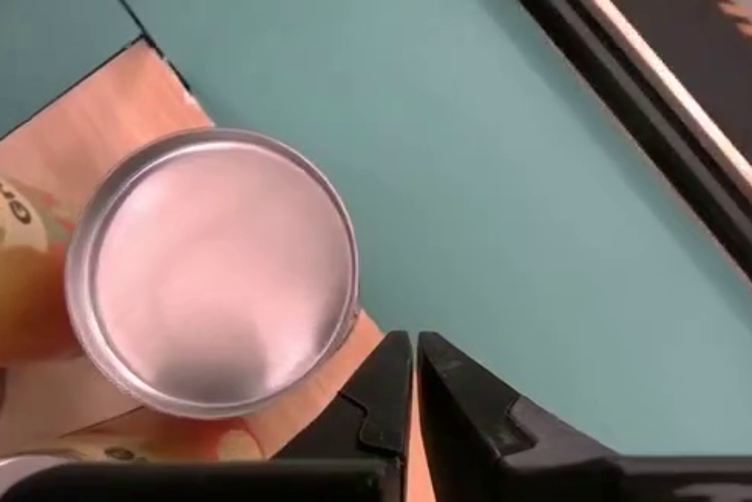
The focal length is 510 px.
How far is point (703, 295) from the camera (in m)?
0.262
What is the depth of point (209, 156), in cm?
14.1
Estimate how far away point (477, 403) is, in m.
0.073
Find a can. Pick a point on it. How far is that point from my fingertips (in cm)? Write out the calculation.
Where the fingertips would meet: at (426, 362), depth: about 10.9 cm
Can: at (212, 261), depth: about 14.0 cm
Ahead = object depth - fingertip depth = 14.0 - 10.9 = 3.1 cm
Right of the fingertips: about -5.7 cm
Down from the fingertips: about -2.3 cm
Total distance = sqrt(ahead^2 + right^2 + down^2) = sqrt(3.1^2 + (-5.7)^2 + (-2.3)^2) = 6.9 cm
